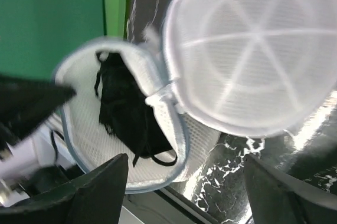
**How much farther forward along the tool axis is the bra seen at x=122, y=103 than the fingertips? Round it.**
About 12 cm.

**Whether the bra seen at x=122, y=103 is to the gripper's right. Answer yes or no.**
No.

